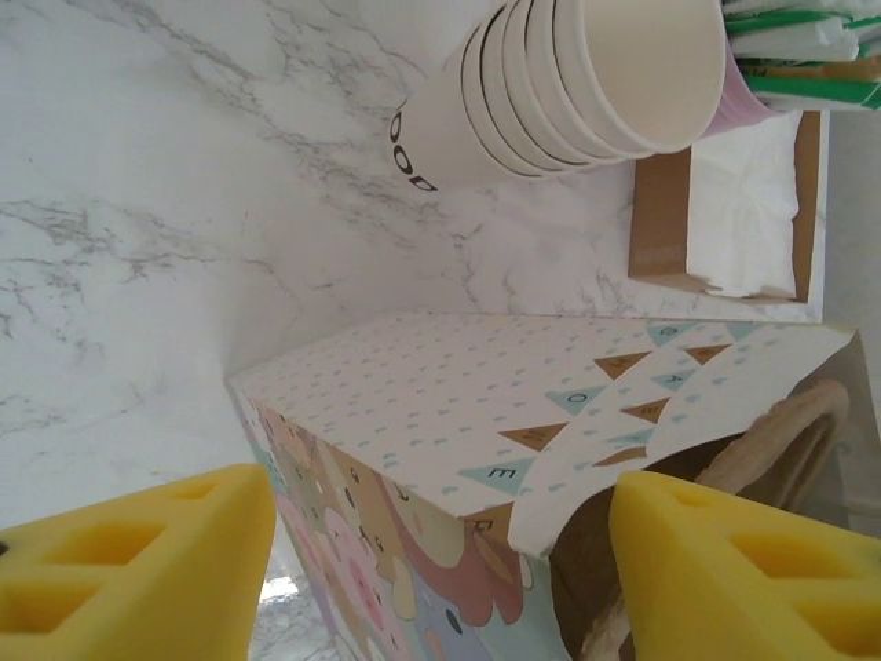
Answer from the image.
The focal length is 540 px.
[request] Sideways bump of the white paper cup located at (640, 62) with the gripper: trailing edge is right or left, camera view?
[a] right [b] left
[reply] b
[request] Suppose someone pokes the white paper cup located at (640, 62) so it slides left in the picture; does it go away from the centre or toward the centre of the frame?
[a] away from the centre [b] toward the centre
[reply] b
